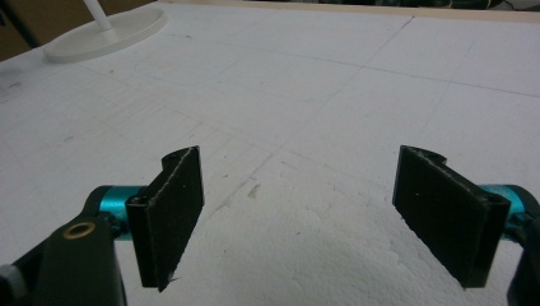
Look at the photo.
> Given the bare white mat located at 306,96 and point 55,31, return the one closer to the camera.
The bare white mat located at 306,96, it seems.
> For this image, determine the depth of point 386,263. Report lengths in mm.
120 mm from the camera.
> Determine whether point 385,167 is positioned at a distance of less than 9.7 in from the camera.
yes
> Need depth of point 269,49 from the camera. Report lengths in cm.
Point 269,49 sits about 32.2 cm away.
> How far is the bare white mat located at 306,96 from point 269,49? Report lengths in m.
roughly 0.119 m
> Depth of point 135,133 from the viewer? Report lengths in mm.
240 mm, roughly.
